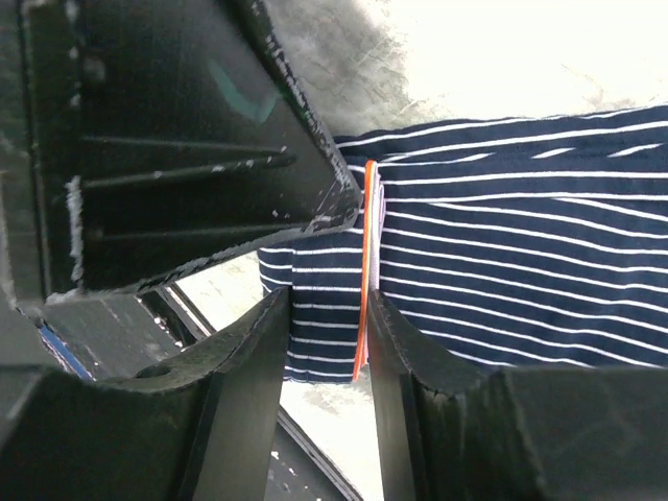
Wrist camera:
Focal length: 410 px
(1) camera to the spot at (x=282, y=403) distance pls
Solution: 7.6 inches.
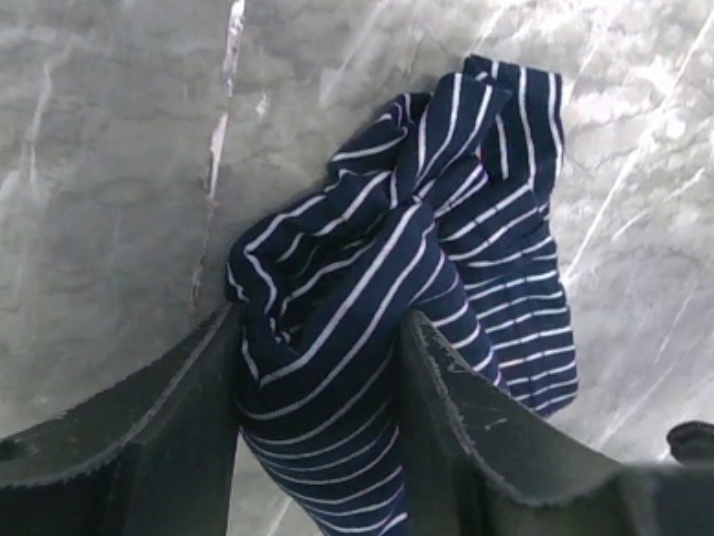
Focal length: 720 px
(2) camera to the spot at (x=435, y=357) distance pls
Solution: 4.5 inches.
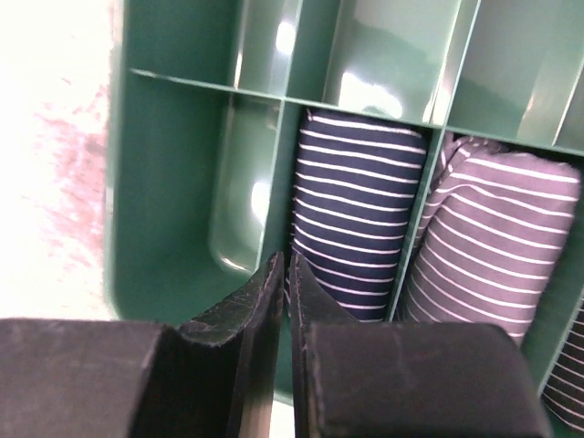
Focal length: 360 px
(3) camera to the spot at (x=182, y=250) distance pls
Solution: 8.0 inches.
